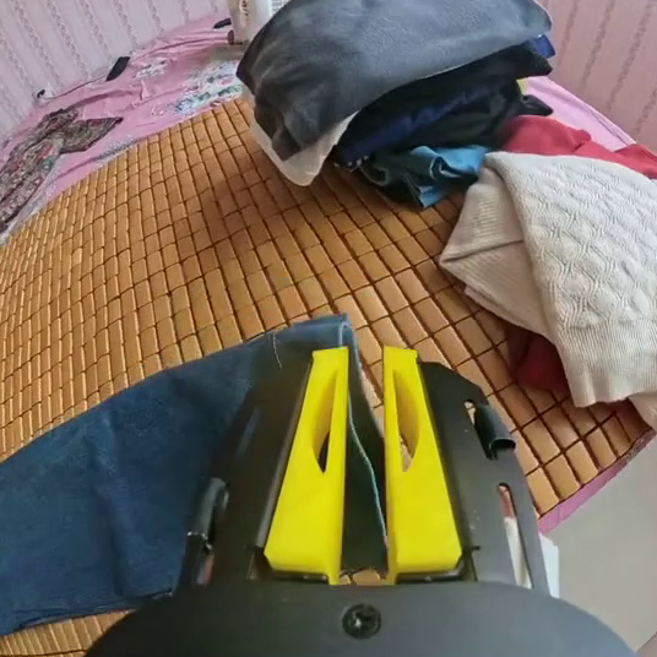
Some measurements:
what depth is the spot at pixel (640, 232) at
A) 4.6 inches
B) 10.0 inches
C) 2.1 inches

B

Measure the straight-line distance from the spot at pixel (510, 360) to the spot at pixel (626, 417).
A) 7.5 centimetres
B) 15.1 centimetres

B

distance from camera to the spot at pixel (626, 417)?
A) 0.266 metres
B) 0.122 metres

A

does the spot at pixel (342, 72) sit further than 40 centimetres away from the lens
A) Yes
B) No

B

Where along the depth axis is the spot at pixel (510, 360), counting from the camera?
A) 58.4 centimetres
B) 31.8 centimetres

B

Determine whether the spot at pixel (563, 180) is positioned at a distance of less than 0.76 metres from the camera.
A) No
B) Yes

B

